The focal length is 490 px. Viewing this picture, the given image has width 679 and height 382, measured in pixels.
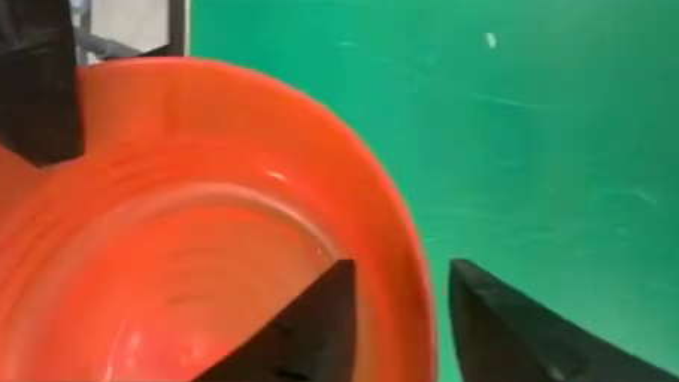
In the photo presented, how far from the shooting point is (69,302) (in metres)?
0.144

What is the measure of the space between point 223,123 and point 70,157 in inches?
1.44

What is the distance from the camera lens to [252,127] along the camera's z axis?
130 mm

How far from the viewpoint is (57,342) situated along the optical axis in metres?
0.142

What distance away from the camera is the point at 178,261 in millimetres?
146

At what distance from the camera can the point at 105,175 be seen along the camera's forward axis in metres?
0.137

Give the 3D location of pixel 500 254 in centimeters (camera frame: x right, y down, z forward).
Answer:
(7.8, 3.0, 22.7)

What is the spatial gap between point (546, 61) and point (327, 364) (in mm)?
205

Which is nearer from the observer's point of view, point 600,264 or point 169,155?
point 169,155

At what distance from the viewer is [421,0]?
0.266 metres

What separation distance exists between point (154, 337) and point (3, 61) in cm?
8.5

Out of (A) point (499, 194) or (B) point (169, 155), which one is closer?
(B) point (169, 155)

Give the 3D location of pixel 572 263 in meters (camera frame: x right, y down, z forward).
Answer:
(0.104, 0.032, 0.208)

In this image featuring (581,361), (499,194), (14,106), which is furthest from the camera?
(499,194)

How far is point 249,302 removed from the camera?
14.2cm

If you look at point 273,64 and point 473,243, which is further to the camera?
point 273,64

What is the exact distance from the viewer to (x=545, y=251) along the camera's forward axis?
0.705ft

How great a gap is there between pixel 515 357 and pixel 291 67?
0.277 meters

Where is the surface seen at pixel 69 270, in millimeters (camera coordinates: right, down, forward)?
(-78, 23, 144)

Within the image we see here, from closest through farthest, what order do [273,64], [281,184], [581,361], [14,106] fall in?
[581,361] → [14,106] → [281,184] → [273,64]

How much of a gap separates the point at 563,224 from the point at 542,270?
0.076ft

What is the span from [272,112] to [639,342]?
0.175 meters

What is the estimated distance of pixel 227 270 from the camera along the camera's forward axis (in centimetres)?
14.4
